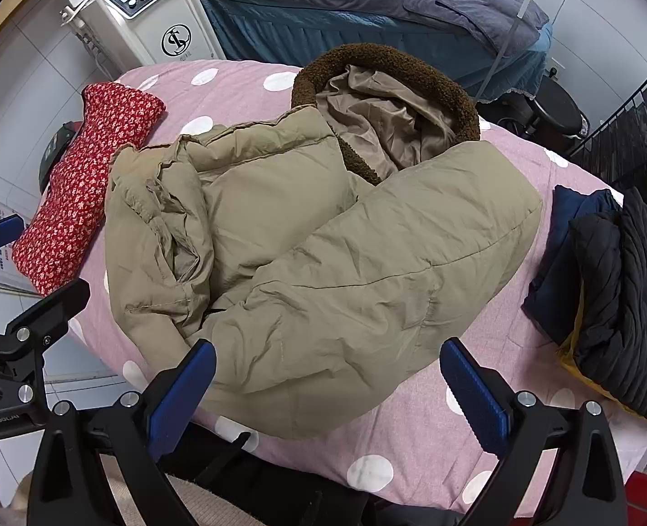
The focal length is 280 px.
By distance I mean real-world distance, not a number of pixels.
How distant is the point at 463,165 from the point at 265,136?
0.588ft

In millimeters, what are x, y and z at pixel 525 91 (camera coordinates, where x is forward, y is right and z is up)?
(655, 714, 608)

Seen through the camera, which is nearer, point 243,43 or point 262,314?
point 262,314

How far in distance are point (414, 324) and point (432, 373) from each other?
199mm

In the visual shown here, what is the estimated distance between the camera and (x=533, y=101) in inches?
26.59

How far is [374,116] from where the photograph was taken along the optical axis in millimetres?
346

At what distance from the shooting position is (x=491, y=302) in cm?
35.6

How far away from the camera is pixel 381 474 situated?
0.31 m

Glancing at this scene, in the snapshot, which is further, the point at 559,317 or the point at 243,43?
the point at 243,43

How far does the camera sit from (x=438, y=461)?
30.3 cm

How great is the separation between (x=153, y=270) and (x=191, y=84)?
1.836 ft

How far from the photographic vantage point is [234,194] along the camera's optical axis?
21.7cm

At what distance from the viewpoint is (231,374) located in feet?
0.49

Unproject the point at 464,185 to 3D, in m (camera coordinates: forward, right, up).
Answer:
(0.206, 0.117, 0.064)

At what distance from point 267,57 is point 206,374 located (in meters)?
1.54

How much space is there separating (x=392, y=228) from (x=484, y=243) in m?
0.08

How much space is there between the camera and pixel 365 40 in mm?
753

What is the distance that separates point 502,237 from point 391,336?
0.13m

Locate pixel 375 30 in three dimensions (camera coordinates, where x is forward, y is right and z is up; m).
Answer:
(0.681, 0.171, 0.773)

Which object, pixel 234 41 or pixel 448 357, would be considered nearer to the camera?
pixel 448 357

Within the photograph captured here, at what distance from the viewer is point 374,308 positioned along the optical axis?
0.564 feet

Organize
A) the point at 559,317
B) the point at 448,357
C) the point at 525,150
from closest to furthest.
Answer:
the point at 448,357, the point at 559,317, the point at 525,150

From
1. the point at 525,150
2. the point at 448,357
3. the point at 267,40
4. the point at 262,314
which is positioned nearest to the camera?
the point at 448,357
